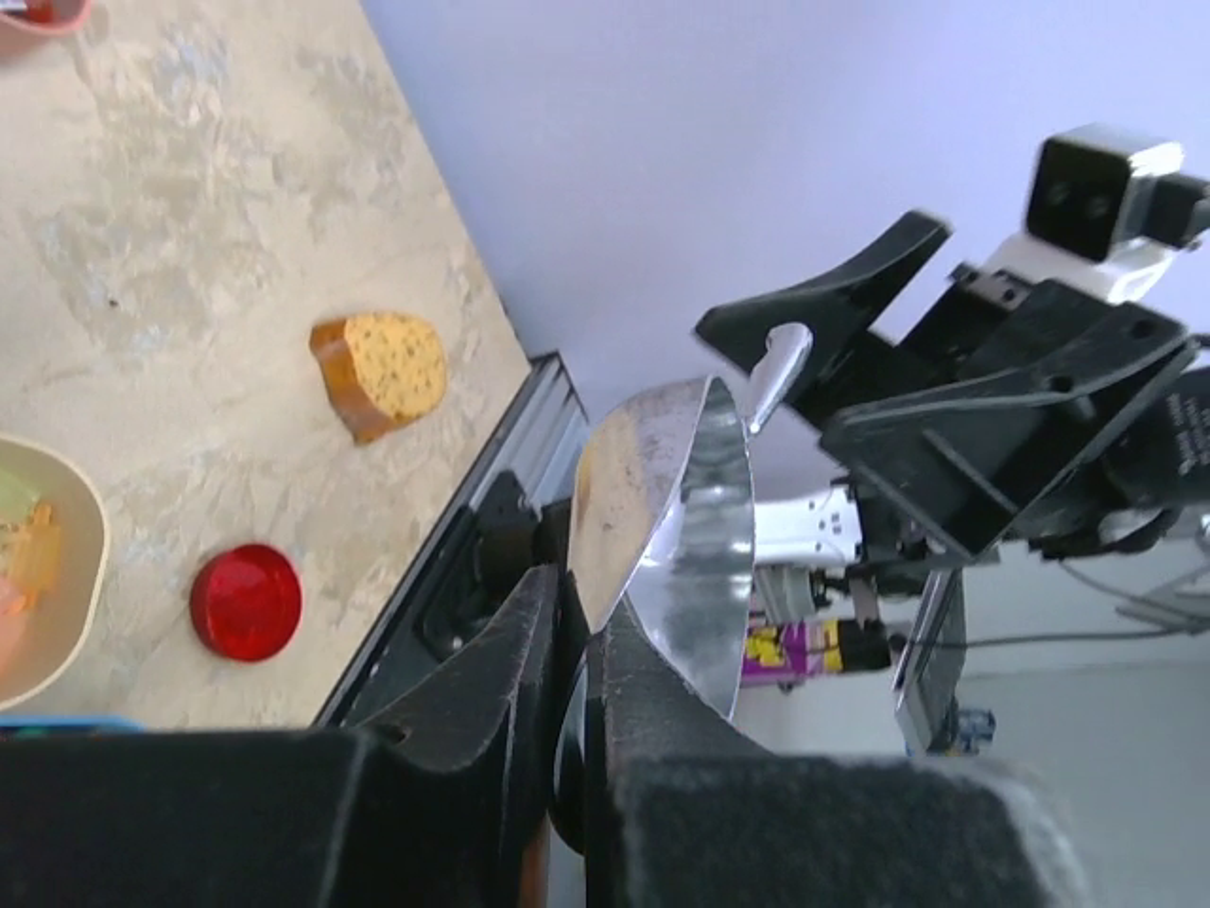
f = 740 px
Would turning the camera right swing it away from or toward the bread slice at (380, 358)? away from
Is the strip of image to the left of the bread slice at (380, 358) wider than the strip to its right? no
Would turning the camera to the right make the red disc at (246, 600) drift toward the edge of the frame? yes
